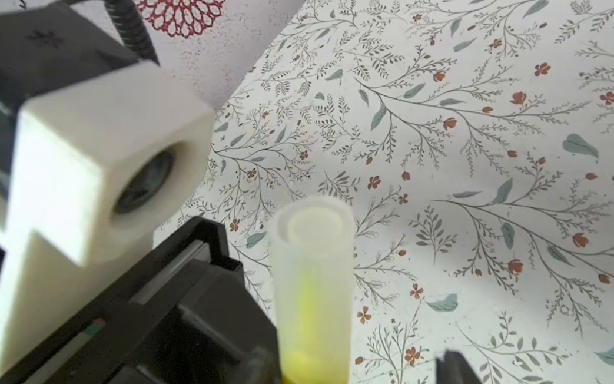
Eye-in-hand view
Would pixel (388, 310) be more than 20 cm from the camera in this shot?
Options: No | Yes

Yes

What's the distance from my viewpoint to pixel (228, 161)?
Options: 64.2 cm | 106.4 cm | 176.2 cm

64.2 cm

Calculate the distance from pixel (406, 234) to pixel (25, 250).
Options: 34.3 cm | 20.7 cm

34.3 cm

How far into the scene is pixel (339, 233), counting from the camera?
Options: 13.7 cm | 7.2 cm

7.2 cm

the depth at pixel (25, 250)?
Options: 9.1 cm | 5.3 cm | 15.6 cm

9.1 cm

